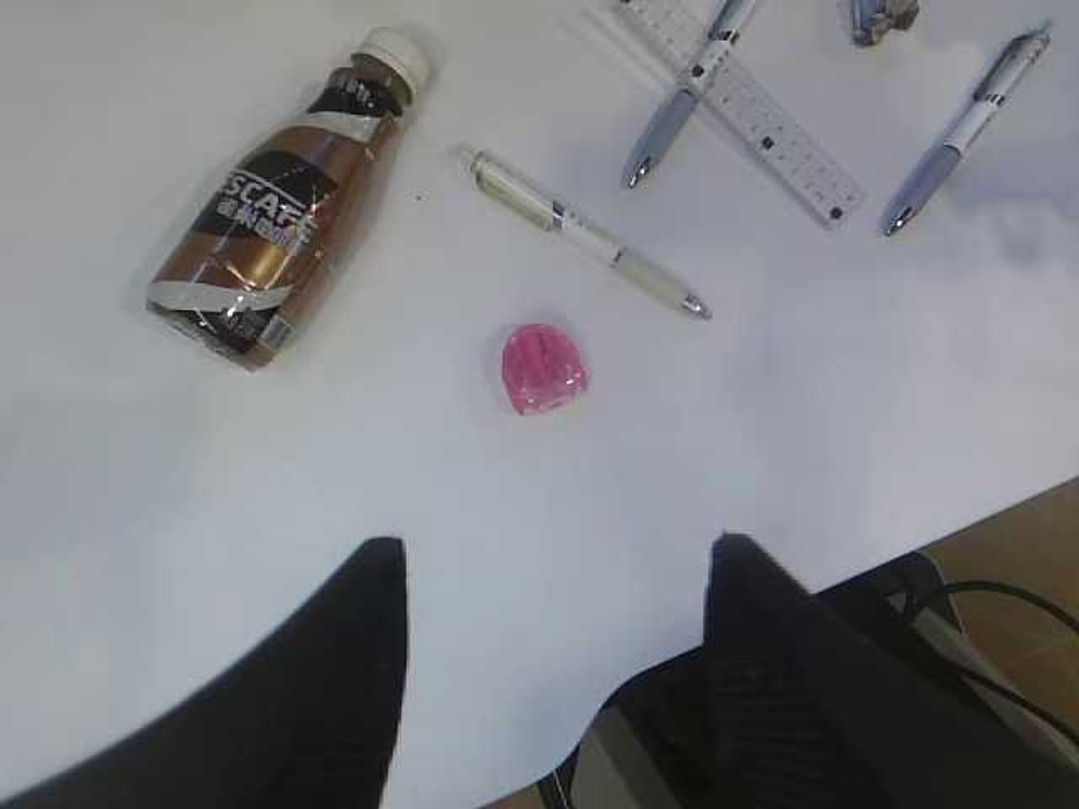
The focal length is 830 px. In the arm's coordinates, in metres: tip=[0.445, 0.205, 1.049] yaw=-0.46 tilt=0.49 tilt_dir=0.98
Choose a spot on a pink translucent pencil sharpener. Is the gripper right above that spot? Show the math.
Pink translucent pencil sharpener: pixel (548, 364)
Spot straight below the gripper: (507, 513)
Offset right in the image ≈ 0.018 m
Offset up in the image ≈ 0.069 m
Image right, in the arm's axes = (cos(yaw), sin(yaw)) = (cos(-0.46), sin(-0.46)) = (0.896, -0.444)
Image up, in the arm's axes = (-sin(yaw), cos(yaw)) = (0.444, 0.896)
Move = offset right · image right + offset up · image up = 0.018 · (0.896, -0.444) + 0.069 · (0.444, 0.896) = (0.047, 0.054) m
New position = tip + move = (0.445, 0.205) + (0.047, 0.054) = (0.492, 0.259) m
Length of the move = √(0.047² + 0.054²) = 0.072 m
Lined up (within 0.02 m)? 0.072 ≥ 0.02, so no
